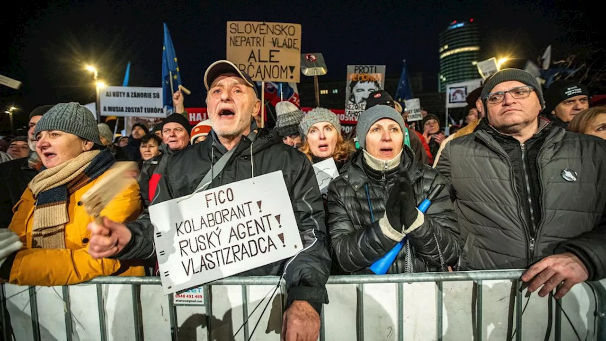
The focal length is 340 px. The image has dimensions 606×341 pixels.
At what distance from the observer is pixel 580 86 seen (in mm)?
3994

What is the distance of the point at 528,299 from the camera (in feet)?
6.49

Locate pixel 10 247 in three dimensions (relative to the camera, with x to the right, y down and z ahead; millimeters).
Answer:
(-1686, 444, 1978)

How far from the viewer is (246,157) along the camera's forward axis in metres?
2.21

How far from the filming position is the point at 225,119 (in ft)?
7.65

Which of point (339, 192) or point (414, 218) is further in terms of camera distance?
point (339, 192)

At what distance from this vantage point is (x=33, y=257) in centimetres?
208

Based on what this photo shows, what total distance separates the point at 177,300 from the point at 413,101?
10896mm

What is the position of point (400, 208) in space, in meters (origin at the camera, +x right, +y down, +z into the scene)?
(0.54, 0.21, 1.88)

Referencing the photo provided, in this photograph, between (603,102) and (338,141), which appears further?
(603,102)

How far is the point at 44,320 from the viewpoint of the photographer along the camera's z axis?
2.16 meters

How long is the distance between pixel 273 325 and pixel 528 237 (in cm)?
179

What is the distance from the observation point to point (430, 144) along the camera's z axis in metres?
8.84

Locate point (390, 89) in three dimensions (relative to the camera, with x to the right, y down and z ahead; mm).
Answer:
(13072, -12080, 51312)

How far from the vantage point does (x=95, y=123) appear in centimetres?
284

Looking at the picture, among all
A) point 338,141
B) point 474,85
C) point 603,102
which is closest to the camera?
point 338,141

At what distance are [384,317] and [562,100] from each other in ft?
12.0

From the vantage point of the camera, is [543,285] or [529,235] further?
[529,235]

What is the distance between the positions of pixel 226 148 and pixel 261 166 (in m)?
0.30

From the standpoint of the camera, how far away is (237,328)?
2041 millimetres

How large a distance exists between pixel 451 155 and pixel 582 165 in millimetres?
824

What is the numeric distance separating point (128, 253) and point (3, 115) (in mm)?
6048

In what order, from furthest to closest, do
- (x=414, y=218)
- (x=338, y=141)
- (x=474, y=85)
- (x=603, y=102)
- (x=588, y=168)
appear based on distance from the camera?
(x=474, y=85), (x=603, y=102), (x=338, y=141), (x=588, y=168), (x=414, y=218)
